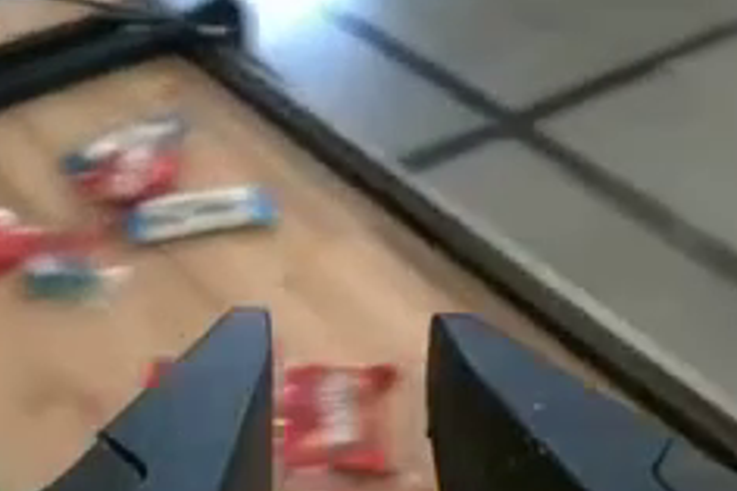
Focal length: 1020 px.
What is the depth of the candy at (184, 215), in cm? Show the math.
Actual size ≈ 8.9 cm
Endpoints: (127, 224), (269, 203)
Apparent size = √((269 - 127)² + (224 - 203)²) = 144 px
Distance from the camera = focal length · actual size / apparent size = 1020 · 8.9 / 144 = 63.0 cm
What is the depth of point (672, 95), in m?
2.359
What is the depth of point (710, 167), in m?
2.144
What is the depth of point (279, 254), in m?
0.610
